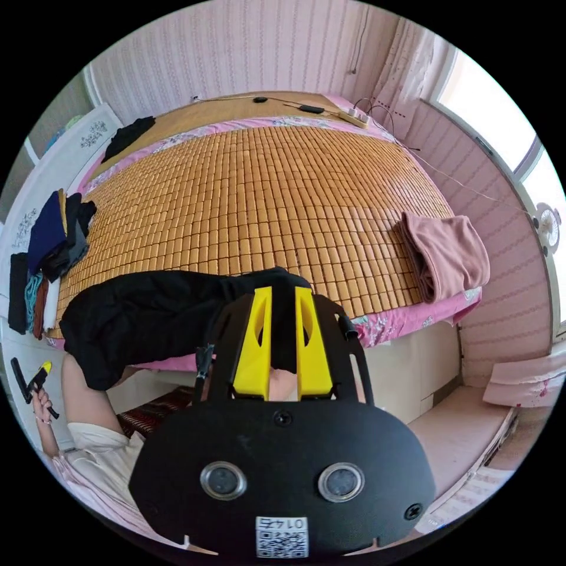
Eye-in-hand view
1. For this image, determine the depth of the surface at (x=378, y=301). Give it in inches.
~13.0 inches
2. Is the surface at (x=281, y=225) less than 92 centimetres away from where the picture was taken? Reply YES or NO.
YES
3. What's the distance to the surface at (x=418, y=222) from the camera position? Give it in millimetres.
~350 millimetres
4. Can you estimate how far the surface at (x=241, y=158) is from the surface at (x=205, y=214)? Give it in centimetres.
~26.7 centimetres
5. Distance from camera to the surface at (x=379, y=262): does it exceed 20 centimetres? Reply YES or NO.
YES
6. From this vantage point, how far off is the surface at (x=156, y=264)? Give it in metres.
~0.337 metres
